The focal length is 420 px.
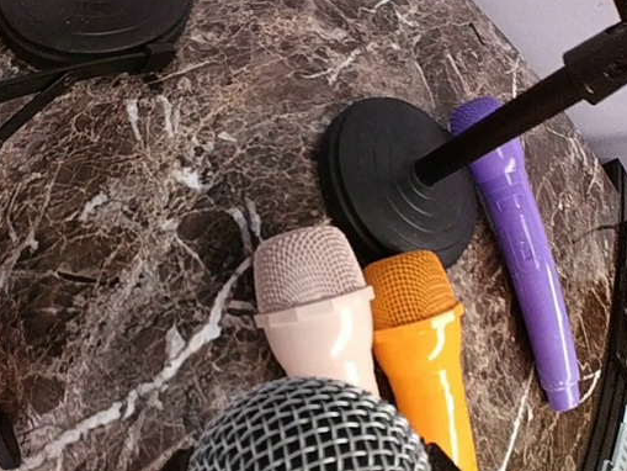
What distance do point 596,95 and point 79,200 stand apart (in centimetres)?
21.6

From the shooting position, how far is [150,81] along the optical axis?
7.60 inches

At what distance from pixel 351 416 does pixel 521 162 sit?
0.812 feet

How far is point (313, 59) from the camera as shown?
9.84 inches

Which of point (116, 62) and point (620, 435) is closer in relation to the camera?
point (116, 62)

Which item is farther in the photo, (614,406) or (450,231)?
(614,406)

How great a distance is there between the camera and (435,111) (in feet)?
0.971

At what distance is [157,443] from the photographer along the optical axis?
0.151 m

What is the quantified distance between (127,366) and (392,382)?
0.387ft

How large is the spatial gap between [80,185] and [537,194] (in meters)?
0.349

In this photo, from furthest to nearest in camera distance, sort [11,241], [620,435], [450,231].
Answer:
1. [620,435]
2. [450,231]
3. [11,241]

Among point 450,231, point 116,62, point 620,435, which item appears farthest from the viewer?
point 620,435

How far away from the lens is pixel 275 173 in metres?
0.214

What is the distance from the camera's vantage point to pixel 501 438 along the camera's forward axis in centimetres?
24.4

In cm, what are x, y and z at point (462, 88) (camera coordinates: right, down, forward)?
(12.5, -12.3, 32.6)

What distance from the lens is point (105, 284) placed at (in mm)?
159

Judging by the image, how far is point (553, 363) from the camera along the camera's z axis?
0.256m

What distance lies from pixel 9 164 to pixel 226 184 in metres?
0.103

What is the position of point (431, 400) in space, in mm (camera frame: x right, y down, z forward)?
(55, 76, 181)

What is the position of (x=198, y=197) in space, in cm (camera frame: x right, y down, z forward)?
(-5.3, -1.7, 19.0)

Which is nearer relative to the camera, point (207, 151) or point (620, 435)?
point (207, 151)

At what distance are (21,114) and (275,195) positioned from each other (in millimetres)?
125

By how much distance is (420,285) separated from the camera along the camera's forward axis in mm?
181
